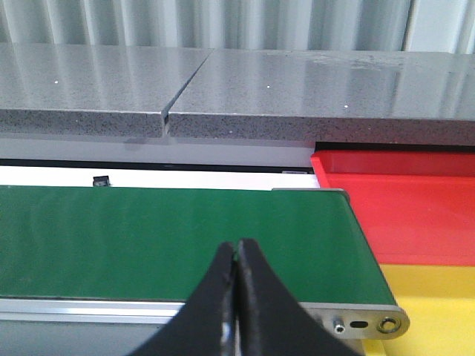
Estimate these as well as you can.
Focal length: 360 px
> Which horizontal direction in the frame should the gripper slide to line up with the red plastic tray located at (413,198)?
right
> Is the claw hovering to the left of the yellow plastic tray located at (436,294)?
yes
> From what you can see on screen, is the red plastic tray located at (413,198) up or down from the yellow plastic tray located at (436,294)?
up
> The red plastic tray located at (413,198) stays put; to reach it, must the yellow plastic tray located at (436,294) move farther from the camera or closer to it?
farther
